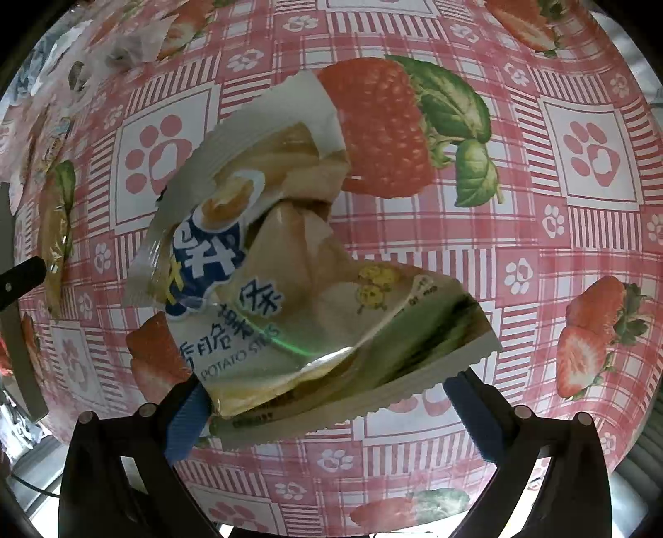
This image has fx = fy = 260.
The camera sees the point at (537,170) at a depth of 5.2 inches.
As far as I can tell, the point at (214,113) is 5.1 inches from the camera.
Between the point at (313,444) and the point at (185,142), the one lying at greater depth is the point at (313,444).
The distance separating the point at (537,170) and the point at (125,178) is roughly 12.2 inches.
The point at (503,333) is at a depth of 5.9 inches.
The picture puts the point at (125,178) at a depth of 5.2 inches.
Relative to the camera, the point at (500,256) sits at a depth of 5.7 inches.
